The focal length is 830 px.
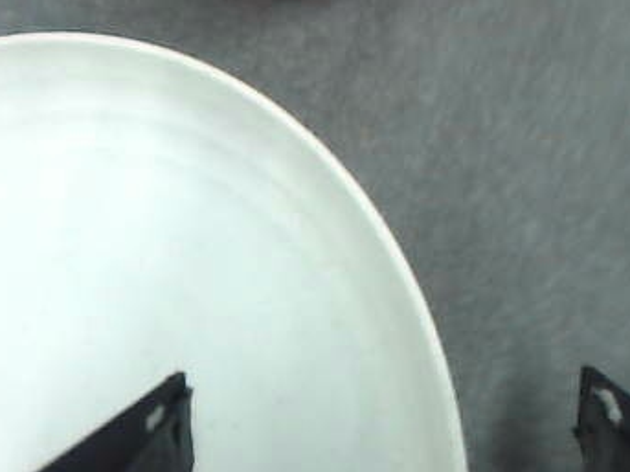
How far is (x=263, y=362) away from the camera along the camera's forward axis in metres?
0.18

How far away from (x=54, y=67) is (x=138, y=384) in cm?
7.7

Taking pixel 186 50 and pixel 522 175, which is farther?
pixel 186 50

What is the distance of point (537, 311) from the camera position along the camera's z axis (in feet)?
0.56

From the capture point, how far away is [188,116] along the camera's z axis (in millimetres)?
195

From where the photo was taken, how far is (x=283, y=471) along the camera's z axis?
0.18 metres

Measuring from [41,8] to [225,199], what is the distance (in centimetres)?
8.3

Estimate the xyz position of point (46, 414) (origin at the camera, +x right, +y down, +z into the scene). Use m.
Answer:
(-0.060, 0.040, 0.198)

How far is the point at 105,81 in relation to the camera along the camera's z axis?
19.9cm

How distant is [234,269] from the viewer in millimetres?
191

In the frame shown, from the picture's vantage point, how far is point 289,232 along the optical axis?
0.19 metres

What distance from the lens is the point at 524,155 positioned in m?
0.18

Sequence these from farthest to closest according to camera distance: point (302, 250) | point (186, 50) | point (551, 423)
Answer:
point (186, 50), point (302, 250), point (551, 423)

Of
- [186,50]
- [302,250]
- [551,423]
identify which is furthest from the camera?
[186,50]

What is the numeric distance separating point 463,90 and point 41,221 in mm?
107

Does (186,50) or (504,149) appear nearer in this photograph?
(504,149)

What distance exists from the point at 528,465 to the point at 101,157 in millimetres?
121

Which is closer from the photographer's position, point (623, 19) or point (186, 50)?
point (623, 19)

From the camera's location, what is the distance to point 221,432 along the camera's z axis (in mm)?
184

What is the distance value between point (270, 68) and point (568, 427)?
4.20 inches

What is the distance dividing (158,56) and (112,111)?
2.1 cm

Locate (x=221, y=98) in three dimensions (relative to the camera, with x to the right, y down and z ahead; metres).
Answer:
(-0.021, -0.031, 0.188)

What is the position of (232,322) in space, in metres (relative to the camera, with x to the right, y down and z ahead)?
(-0.018, 0.019, 0.188)
